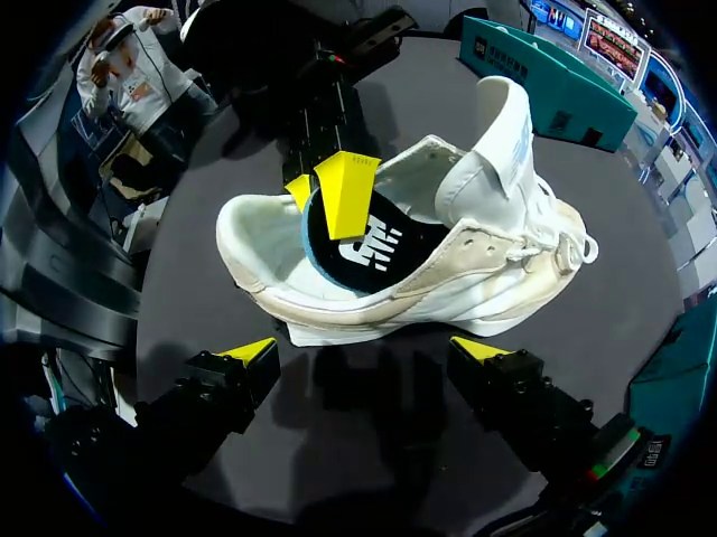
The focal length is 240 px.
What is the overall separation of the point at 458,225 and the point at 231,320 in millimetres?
208

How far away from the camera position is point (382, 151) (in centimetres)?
26.6

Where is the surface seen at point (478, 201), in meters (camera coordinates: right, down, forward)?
(0.041, -0.020, 0.076)

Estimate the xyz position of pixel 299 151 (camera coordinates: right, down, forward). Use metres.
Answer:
(-0.034, -0.057, 0.116)

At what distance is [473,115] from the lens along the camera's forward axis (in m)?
0.295

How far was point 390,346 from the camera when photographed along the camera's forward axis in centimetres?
17.6

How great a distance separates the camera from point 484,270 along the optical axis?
0.101m

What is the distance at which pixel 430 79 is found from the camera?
357mm

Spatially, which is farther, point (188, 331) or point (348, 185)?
point (188, 331)

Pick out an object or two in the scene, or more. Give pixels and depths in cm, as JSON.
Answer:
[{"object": "white sneaker", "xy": [448, 279], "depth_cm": 9.9}]

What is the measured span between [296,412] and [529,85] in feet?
1.765

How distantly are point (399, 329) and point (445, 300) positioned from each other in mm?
81

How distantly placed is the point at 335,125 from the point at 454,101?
345 mm

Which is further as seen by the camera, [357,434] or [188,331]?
[188,331]

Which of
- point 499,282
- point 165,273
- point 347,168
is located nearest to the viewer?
point 347,168

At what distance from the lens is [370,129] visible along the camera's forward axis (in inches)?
11.37

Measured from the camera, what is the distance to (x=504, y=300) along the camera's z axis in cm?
13.3

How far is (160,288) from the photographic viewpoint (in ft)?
0.707
